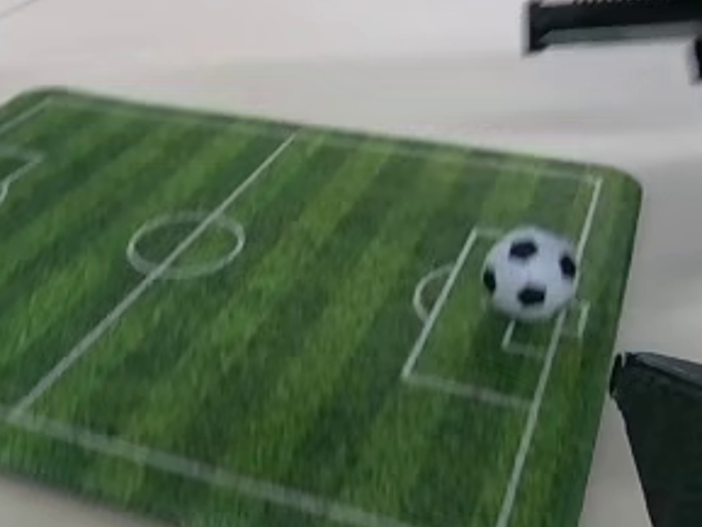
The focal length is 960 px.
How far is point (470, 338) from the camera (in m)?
0.228
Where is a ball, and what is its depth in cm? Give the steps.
Location: (533, 268)
Edges: (487, 261), (575, 290)
Apparent span = sqrt((575 - 487)^2 + (290 - 261)^2) = 93 px
Actual span: about 2.2 cm
Depth = focal length * actual span / apparent span = 960 * 2.2 / 93 = 22.7 cm
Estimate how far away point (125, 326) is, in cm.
23.9
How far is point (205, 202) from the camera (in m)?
0.297
